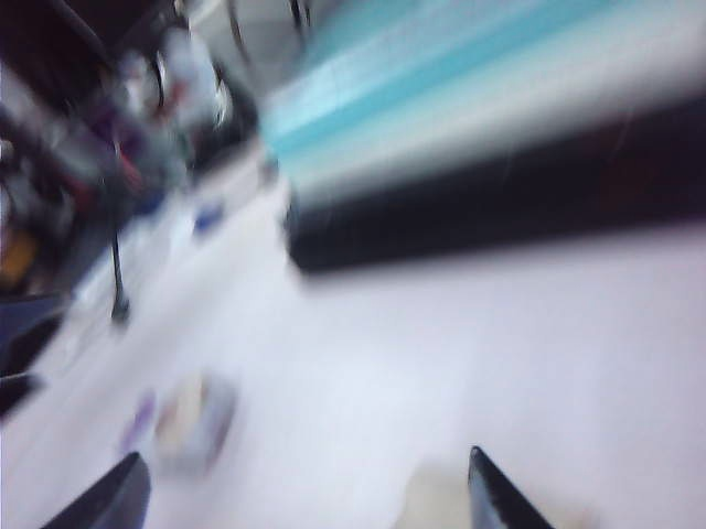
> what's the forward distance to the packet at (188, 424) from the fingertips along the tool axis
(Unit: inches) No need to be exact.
6 in
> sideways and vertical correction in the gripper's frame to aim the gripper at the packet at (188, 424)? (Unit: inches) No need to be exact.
Left by 4 in; down by 7 in
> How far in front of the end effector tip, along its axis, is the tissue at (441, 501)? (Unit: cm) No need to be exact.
6 cm
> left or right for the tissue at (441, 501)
Right
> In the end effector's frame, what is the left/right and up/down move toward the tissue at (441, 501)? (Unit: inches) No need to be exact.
Right by 2 in; down by 4 in
